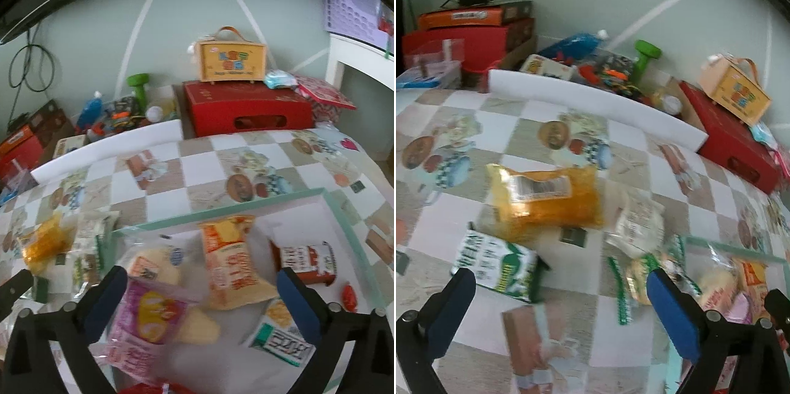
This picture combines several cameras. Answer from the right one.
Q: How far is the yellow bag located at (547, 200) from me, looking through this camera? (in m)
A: 0.169 m.
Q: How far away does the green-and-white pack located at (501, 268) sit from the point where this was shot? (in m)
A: 0.146 m.
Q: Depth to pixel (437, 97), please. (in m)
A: 0.245 m.
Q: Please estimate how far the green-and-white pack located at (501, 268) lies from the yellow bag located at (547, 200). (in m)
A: 0.064 m.
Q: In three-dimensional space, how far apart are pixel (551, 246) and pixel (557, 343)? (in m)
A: 0.089 m.
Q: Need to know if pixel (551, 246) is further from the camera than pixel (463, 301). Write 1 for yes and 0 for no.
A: 1
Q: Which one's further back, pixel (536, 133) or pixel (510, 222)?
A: Pixel (536, 133).
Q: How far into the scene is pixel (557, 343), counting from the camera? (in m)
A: 0.148 m.
